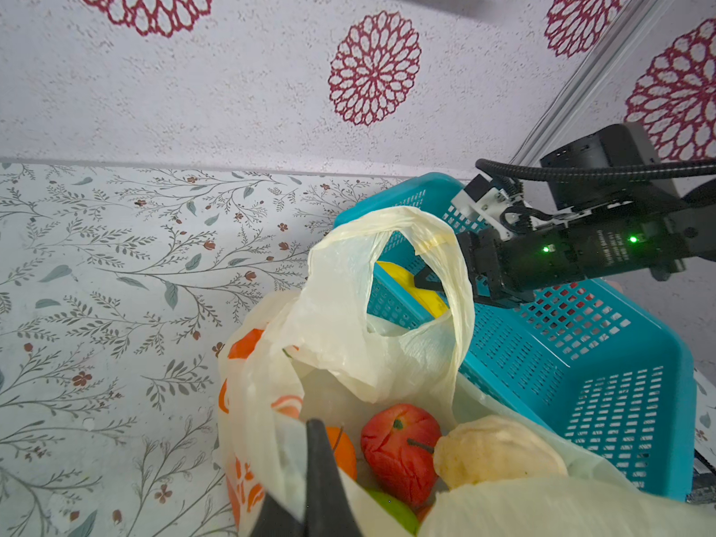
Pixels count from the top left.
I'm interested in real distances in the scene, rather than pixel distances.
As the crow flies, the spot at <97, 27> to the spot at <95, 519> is 51.3 cm.
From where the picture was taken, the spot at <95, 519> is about 19.4 cm away.
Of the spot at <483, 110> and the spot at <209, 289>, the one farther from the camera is the spot at <483, 110>.
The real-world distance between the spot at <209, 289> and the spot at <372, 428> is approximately 23.6 cm.
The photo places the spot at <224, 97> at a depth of 45.7 cm.
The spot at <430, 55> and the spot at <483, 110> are 19.3 cm apart.
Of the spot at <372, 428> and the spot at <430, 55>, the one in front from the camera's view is the spot at <372, 428>.
